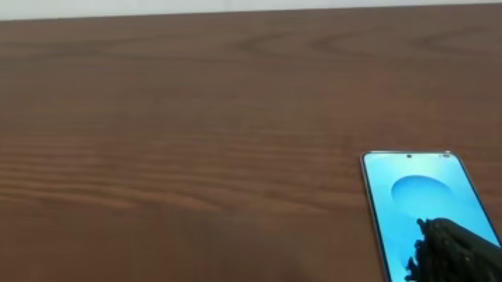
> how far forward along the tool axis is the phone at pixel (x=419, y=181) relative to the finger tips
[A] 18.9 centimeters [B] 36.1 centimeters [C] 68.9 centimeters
[A]
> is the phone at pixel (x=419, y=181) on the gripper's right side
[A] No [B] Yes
[B]
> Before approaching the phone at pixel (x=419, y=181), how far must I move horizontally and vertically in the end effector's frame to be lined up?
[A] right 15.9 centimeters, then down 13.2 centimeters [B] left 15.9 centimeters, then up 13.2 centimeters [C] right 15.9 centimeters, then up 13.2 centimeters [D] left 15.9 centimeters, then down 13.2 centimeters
[A]
